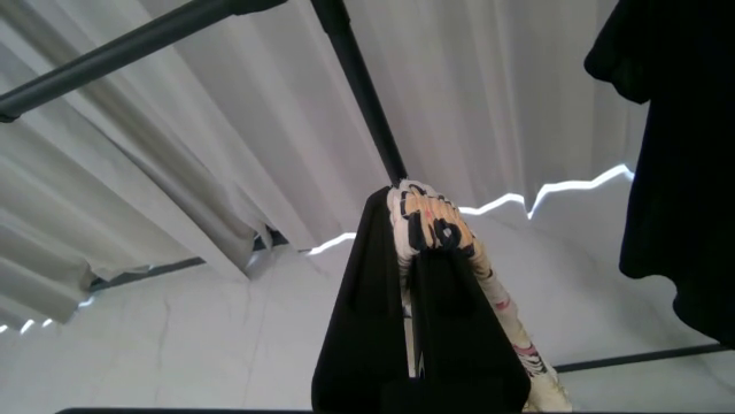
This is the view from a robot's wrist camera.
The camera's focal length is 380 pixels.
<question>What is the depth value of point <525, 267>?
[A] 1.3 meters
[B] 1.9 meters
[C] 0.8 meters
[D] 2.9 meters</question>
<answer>A</answer>
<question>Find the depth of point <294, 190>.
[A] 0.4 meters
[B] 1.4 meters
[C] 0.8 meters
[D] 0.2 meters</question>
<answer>B</answer>
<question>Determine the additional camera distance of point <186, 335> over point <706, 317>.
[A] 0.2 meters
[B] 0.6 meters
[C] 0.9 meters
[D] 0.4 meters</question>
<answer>C</answer>
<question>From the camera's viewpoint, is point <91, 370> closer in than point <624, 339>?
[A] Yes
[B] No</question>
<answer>B</answer>
